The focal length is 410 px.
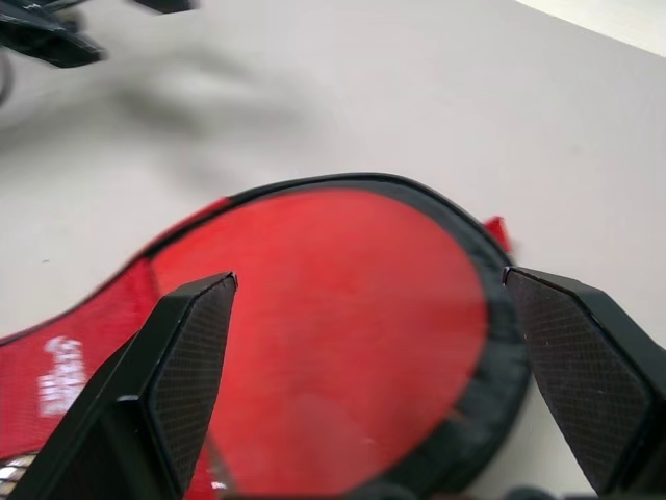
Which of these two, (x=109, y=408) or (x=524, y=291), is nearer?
(x=109, y=408)

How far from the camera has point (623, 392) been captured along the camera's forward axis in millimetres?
62

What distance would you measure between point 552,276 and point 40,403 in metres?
0.21

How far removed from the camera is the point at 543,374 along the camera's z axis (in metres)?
0.09

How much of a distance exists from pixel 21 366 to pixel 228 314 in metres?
0.16

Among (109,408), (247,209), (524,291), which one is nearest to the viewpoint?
(109,408)

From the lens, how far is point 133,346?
6.7 cm

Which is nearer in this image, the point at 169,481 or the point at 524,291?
the point at 169,481

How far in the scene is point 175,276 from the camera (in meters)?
0.21

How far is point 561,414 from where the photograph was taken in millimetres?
78

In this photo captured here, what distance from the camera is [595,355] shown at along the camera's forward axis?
0.226 feet

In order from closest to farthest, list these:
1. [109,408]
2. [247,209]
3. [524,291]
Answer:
[109,408], [524,291], [247,209]

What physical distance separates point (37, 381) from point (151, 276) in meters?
0.07

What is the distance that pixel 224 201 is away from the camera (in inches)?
9.75

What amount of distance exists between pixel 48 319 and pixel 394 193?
0.20 meters

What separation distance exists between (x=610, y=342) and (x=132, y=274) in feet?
0.72

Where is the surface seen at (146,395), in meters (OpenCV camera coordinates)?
(-0.026, 0.021, 0.059)

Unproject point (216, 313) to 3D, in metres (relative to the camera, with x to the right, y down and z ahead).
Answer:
(-0.024, 0.014, 0.090)

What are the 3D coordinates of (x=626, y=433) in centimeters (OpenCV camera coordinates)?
(4.6, 2.8, 6.2)

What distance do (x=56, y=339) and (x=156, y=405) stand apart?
18.1 cm

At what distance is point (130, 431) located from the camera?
59 millimetres

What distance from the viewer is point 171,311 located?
0.245 feet

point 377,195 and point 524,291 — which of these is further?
point 377,195
